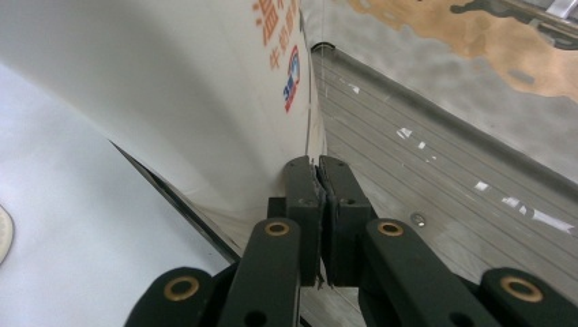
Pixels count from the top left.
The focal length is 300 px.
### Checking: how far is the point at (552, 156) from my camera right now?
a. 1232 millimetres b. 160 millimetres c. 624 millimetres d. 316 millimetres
b

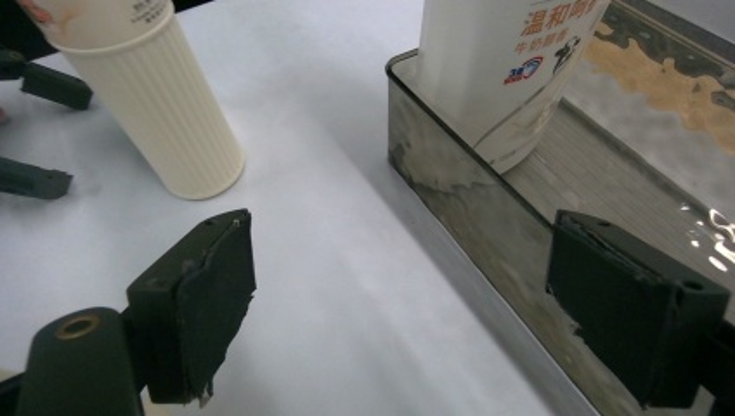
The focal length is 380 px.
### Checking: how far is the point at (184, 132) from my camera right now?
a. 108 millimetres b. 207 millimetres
b

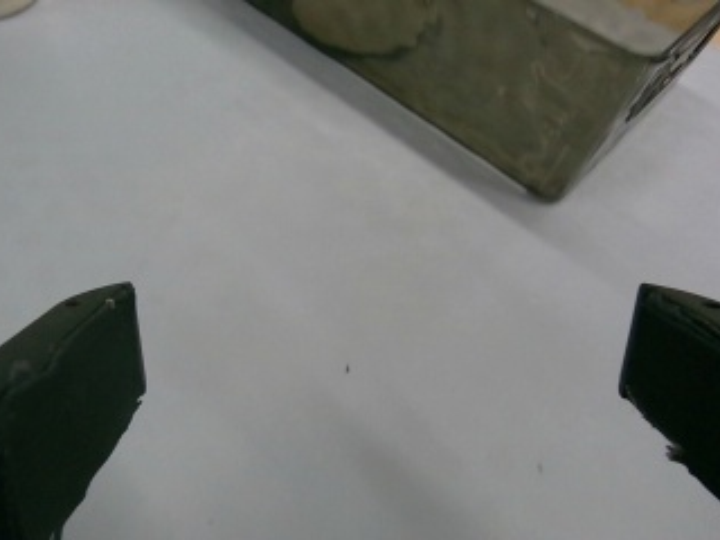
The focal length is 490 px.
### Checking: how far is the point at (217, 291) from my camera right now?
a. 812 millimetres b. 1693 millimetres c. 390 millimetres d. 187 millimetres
d

